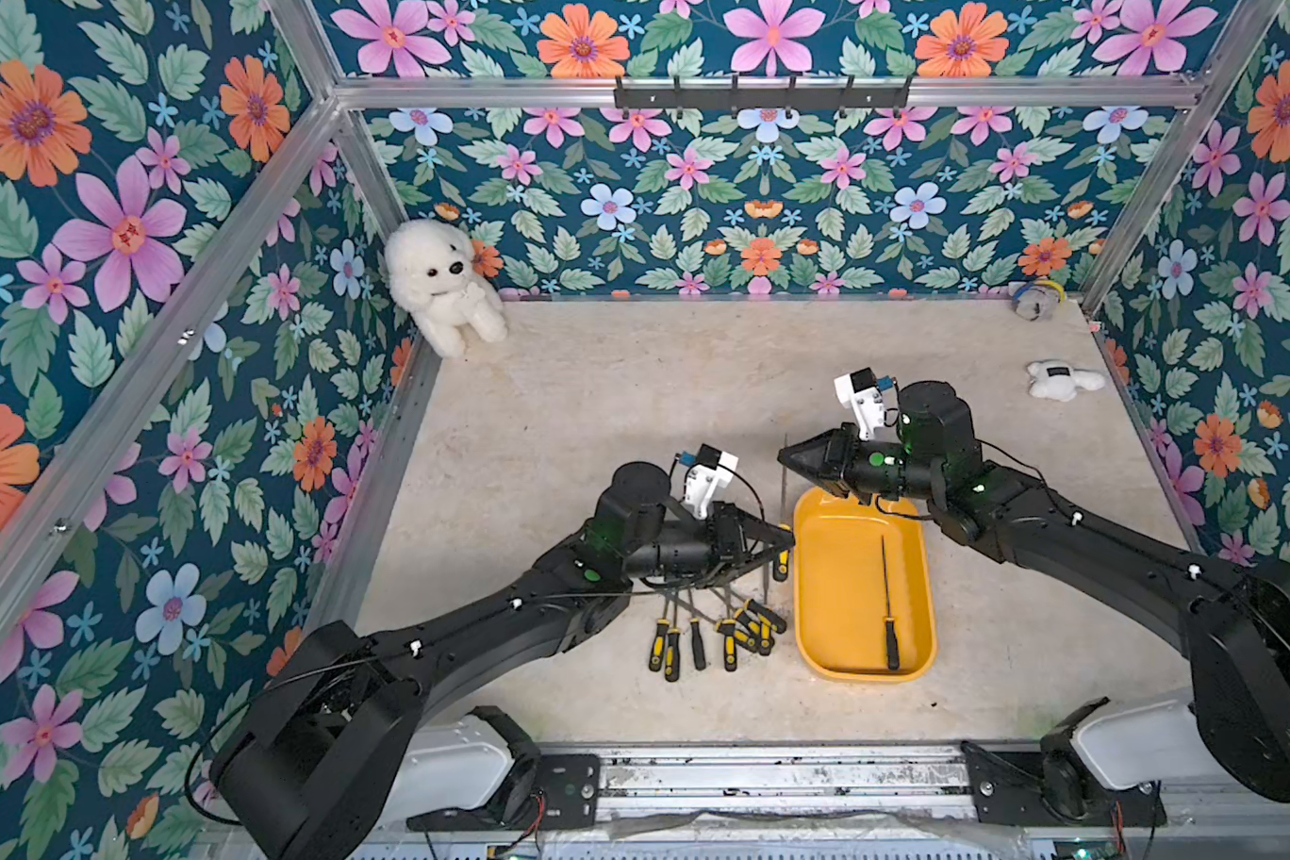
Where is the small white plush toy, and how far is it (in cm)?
(1047, 379), 108.3 cm
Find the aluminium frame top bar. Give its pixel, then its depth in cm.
(339, 94), 94.4 cm
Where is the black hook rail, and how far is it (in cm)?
(849, 98), 93.4 cm
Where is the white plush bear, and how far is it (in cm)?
(428, 264), 103.5 cm
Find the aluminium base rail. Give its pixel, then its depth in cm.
(897, 818), 73.8 cm
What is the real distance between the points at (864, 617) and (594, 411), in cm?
50.3
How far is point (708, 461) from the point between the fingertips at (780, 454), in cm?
9.5
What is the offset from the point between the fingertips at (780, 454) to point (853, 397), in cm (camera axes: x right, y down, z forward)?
8.2, -6.9, -2.5
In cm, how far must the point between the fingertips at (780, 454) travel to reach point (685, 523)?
19.0
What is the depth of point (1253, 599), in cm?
47.8
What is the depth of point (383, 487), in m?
1.028
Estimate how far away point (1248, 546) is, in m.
0.913
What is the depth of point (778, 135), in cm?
102.5
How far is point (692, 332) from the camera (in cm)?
118.2
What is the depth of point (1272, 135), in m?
0.862
